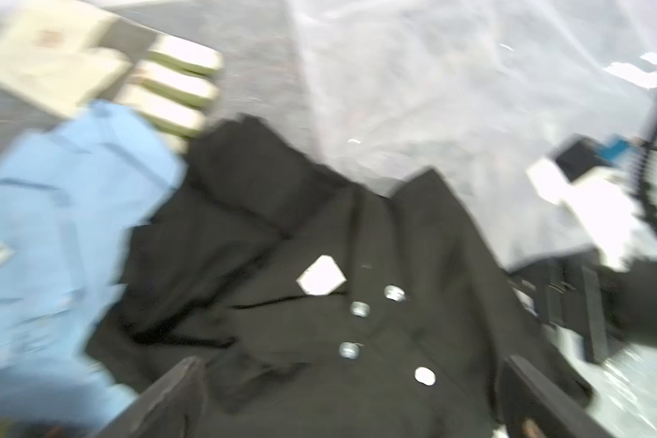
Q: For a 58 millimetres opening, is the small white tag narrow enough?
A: yes
